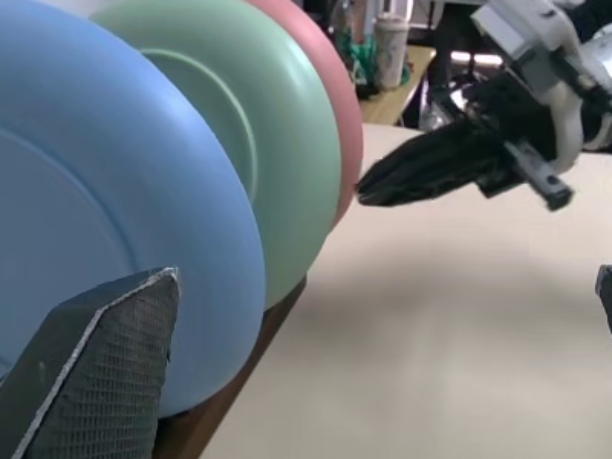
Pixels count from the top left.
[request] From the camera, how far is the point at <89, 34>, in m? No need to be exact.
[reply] That's 0.20m.
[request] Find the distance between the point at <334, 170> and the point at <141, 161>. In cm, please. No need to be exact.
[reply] roughly 13cm
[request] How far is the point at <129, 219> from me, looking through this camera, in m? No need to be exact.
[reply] The depth is 0.20m.
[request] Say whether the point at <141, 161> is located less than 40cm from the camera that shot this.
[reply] Yes.
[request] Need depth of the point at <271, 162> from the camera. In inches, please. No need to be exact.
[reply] Around 11in.
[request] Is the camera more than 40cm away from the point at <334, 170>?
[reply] No.
